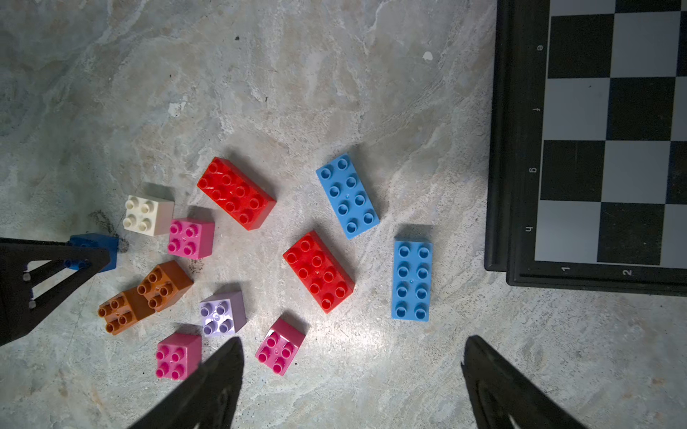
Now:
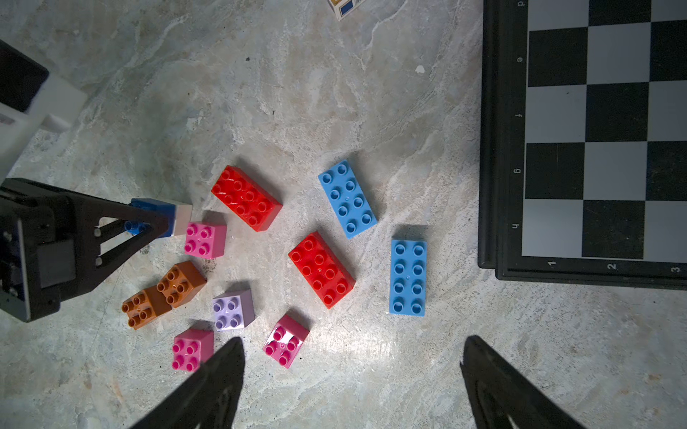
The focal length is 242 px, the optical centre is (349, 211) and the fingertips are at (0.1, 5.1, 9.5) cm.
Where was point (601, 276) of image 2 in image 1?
[617, 283]
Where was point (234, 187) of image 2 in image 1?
[223, 181]
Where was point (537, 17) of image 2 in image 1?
[560, 2]
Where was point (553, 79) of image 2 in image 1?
[575, 70]
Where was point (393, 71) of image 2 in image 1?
[399, 57]
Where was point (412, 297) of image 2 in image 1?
[415, 301]
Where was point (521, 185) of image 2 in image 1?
[536, 185]
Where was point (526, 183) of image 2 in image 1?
[542, 183]
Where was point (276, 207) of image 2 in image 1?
[269, 204]
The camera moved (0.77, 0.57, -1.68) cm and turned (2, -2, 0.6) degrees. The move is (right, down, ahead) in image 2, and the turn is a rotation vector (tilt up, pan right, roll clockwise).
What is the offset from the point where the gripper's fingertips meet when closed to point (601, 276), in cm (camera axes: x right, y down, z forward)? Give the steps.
Same point in image 1: (617, 283)
Lens distortion: small
With the camera's turn undone = (617, 283) rotated by (-2, 2, -0.6) degrees = (641, 292)
Shift in x = 641 - 601 = 40 px
Pixels from centre = 641 - 349 = 292 px
Depth = (focal length * move right - pixels from centre * move ahead) / shift = (242 * 0.77 - 292 * (-1.68)) / 40 = (186.34 - (-490.56)) / 40 = 676.9 / 40 = 16.9 cm
Right of the camera ~ 17.7 cm
Down from the camera ~ 4.3 cm
From the fingertips = (right, down, depth) - fingertips = (17.7, 4.3, 16.9) - (0.1, 5.1, 9.5) = (17.6, -0.8, 7.4) cm
Between the fingers? no
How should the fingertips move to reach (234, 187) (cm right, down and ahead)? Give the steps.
Same point in image 1: (223, 181)
Lens distortion: small
With the camera's turn undone = (223, 181) rotated by (-2, 2, -0.6) degrees = (234, 191)
Shift in y = 191 - 187 = 4 px, too small to triangulate
Estimated depth ~ 23.3 cm
Right of the camera ~ -11.2 cm
Down from the camera ~ -2.2 cm
From the fingertips = (right, down, depth) - fingertips = (-11.2, -2.2, 23.3) - (0.1, 5.1, 9.5) = (-11.3, -7.3, 13.8) cm
Between the fingers? no
